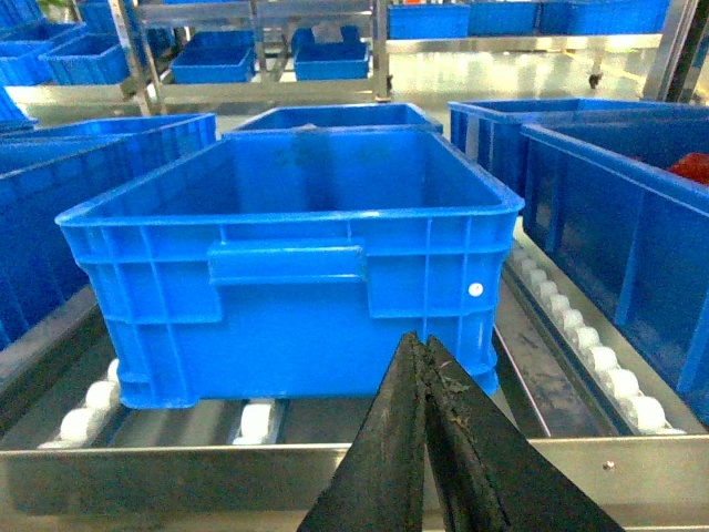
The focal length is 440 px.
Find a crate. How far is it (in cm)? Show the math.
Pixel: (289, 300)
Edge pixels: (81, 267), (510, 249)
Size in pixels = sqrt((510 - 81)**2 + (267 - 249)**2) = 429 px
Real size ~ 29.8 cm
Distance from the camera = focal length * real size / size in pixels = 440 * 29.8 / 429 = 30.6 cm
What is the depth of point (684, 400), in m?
0.362
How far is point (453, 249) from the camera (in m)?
0.294
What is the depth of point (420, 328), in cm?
32.6
